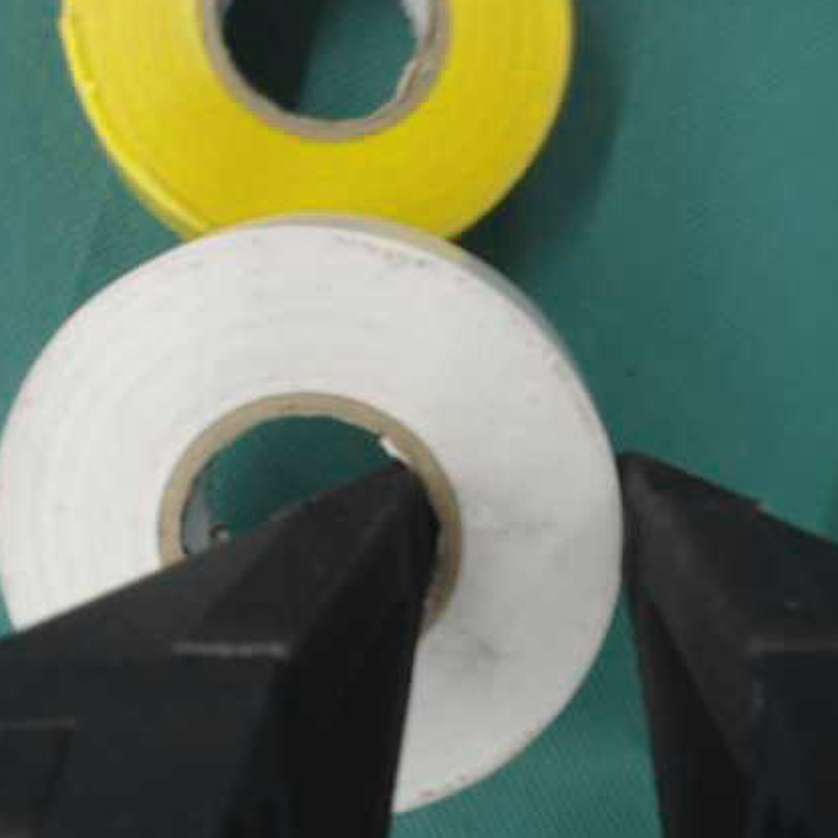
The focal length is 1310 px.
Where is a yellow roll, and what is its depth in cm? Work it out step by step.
Position in the image: (214, 158)
Endpoints: (77, 88), (563, 88)
Size in the image = 563 - 77 = 486 px
Physical size ≈ 7.1 cm
Distance = focal length * physical size / size in the image = 1310 * 7.1 / 486 = 19.1 cm
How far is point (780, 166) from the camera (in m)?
0.228
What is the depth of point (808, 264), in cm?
22.9
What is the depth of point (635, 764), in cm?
22.1
